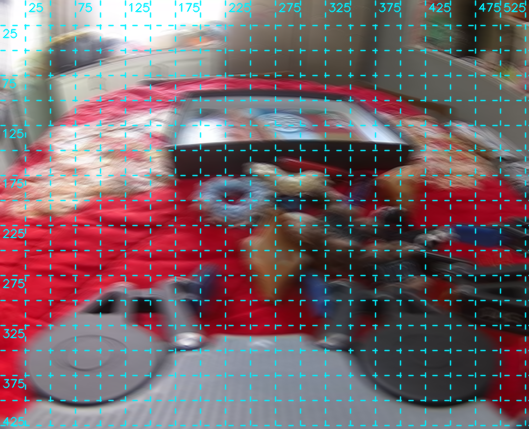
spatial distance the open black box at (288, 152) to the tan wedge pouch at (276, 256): 5.4 inches
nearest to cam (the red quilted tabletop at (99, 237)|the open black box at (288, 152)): the red quilted tabletop
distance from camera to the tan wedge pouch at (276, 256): 6.0 inches
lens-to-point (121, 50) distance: 52.7 inches
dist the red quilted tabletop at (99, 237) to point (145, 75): 68.6 inches
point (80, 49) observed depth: 44.6 inches
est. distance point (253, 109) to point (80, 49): 71.4 inches
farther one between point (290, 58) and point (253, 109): point (290, 58)
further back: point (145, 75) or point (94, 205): point (145, 75)
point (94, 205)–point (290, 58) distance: 55.9 inches
